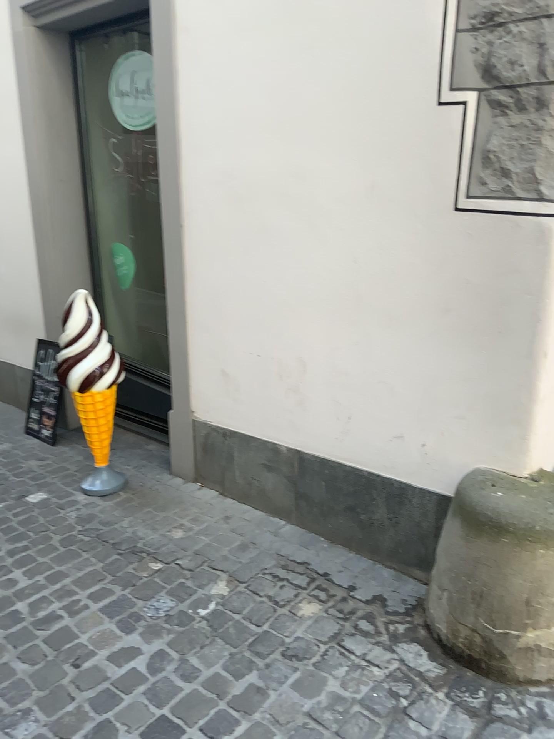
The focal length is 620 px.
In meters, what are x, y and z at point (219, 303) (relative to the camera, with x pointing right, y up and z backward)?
(-0.24, 0.26, -2.54)

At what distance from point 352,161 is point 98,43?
2169mm

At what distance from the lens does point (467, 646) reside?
66.8 inches

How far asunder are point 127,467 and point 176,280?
107cm

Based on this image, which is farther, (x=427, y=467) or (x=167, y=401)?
(x=167, y=401)

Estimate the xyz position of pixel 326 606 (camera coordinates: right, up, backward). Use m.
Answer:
(0.16, -0.77, -1.99)

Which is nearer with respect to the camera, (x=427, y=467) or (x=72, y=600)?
(x=427, y=467)

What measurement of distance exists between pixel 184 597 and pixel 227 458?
0.74 metres

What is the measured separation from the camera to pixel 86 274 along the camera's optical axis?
3.70 meters

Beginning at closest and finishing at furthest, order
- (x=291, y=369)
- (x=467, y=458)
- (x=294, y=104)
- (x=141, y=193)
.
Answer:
(x=467, y=458), (x=294, y=104), (x=291, y=369), (x=141, y=193)

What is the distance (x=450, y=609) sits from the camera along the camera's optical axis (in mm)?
1720

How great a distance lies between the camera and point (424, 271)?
184cm

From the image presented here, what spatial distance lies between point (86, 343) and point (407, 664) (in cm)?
187

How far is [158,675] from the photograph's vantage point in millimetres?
1754

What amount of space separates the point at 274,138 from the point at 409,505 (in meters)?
1.33

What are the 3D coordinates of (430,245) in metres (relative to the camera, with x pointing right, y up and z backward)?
(0.45, 0.36, -1.81)

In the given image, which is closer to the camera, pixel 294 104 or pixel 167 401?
pixel 294 104

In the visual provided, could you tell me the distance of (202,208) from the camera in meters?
2.49

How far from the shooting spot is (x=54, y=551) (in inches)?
95.8

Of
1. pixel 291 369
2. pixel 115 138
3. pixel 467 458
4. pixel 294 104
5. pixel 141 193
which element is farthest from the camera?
pixel 141 193

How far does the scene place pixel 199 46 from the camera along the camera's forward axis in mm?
2295

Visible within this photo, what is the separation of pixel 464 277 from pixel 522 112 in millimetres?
444

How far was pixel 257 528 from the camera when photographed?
249cm
